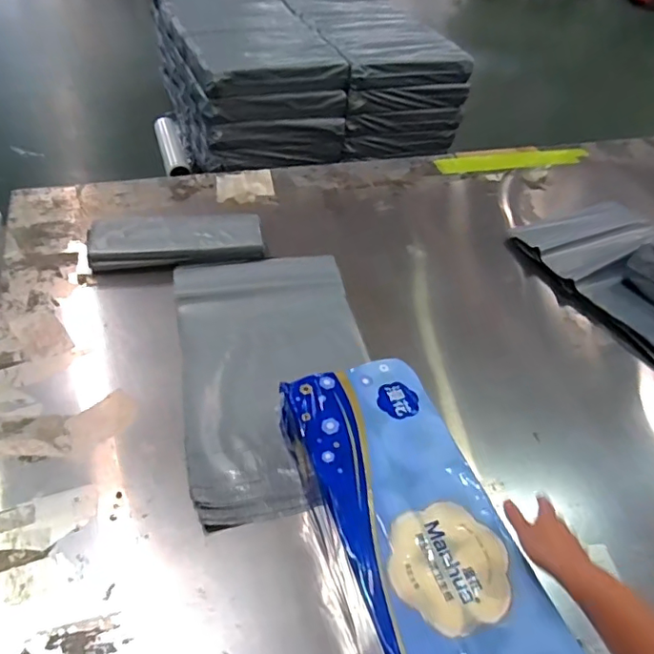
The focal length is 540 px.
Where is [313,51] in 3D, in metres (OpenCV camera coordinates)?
(-0.059, -1.177, 2.318)

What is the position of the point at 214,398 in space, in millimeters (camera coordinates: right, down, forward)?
(-188, 120, 903)

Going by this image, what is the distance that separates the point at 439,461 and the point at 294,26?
245.2 centimetres

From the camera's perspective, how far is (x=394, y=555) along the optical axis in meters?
0.645

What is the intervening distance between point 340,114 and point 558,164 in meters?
1.171

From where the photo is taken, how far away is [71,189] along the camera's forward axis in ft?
4.368

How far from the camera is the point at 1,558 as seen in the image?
70.7 cm

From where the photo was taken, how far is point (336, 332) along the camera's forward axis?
1.046 metres

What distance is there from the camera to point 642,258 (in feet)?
3.820

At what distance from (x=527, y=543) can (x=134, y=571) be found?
0.499 meters

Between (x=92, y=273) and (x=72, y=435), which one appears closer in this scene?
(x=72, y=435)

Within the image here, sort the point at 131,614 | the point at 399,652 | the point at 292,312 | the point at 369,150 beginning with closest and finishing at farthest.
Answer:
the point at 399,652 < the point at 131,614 < the point at 292,312 < the point at 369,150

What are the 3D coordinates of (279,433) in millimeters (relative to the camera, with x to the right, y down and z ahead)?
(-76, 170, 868)

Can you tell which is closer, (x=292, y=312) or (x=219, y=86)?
(x=292, y=312)

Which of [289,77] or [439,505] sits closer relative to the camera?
[439,505]

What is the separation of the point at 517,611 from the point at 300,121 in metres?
2.234

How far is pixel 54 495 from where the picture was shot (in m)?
0.787

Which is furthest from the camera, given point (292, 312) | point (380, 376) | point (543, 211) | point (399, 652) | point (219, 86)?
point (219, 86)

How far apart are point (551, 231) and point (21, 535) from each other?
4.699ft

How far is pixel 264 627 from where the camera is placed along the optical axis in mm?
673

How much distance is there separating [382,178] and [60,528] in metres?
1.137

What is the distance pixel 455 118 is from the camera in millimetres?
2672

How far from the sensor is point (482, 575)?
64.1 cm
